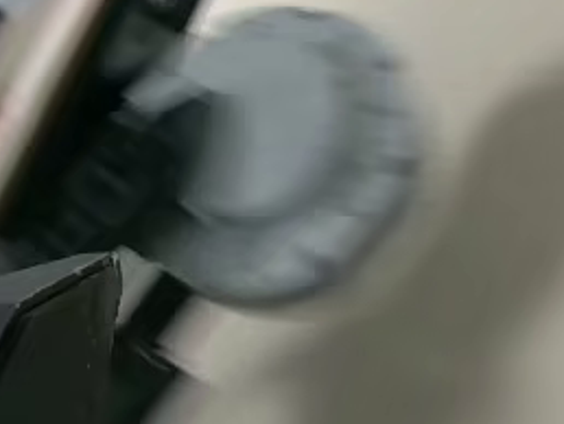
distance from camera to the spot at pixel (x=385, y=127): 22.7 cm.
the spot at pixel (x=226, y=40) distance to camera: 25.9 cm.
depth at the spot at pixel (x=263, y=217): 23.2 cm.
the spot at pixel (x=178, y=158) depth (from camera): 24.6 cm.
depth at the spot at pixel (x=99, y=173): 24.6 cm.
